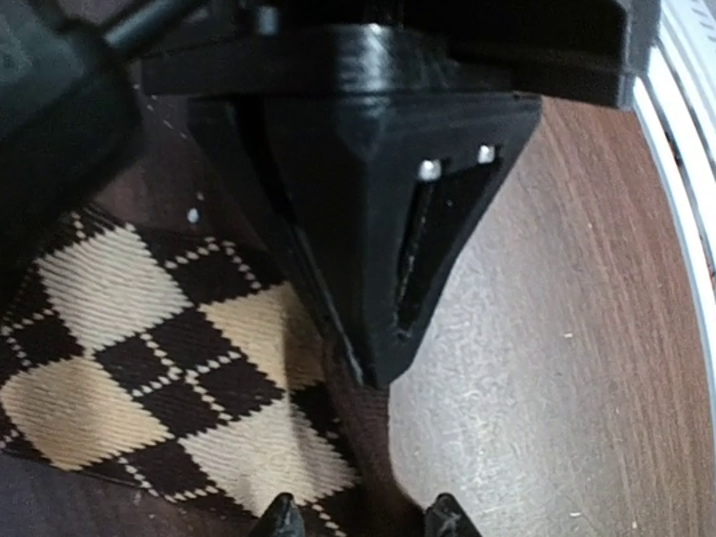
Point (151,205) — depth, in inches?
5.0
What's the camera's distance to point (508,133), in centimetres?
8.7
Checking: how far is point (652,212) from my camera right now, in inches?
6.3
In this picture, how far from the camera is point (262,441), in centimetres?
11.3
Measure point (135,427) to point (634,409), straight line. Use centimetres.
16.8
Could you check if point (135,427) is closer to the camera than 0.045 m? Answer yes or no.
no
